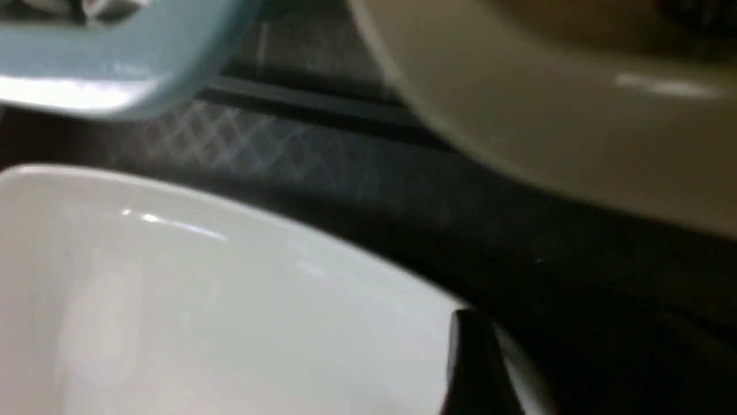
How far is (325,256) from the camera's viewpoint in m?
0.166

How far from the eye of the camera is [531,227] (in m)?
0.137

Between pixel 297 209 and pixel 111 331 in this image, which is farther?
pixel 111 331

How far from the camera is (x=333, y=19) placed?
6.22 inches

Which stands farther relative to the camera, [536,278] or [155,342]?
[155,342]

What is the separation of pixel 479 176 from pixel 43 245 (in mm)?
193

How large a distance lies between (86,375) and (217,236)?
4.48 inches

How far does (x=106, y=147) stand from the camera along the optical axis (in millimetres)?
217

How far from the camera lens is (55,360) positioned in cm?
24.4

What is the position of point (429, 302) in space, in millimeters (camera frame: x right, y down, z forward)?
(15, 25, 154)

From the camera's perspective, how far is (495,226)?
0.142 meters

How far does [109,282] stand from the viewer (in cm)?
22.0

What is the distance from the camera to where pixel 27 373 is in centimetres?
24.5

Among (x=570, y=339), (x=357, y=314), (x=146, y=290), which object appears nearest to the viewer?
(x=570, y=339)

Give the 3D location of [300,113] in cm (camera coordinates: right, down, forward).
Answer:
(-2.5, -3.3, 16.6)

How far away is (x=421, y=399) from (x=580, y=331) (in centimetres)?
5.3

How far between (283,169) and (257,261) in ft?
0.109

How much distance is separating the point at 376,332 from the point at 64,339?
0.538 feet

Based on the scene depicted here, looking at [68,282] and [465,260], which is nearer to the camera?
[465,260]

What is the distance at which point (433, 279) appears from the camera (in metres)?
0.152

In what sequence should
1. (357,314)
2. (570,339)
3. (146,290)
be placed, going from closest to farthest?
1. (570,339)
2. (357,314)
3. (146,290)

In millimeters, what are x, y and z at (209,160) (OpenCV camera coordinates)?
(-61, -20, 189)

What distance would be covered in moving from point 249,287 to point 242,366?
0.101 ft
